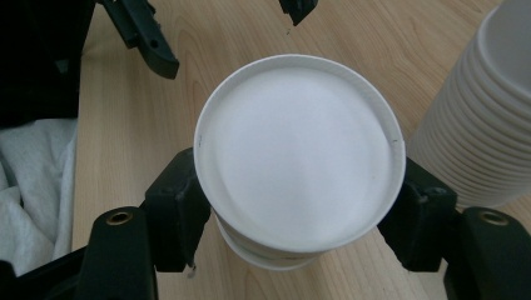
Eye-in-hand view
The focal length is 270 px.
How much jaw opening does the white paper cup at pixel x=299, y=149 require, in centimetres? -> 5.6cm
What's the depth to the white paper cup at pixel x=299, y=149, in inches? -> 3.1in
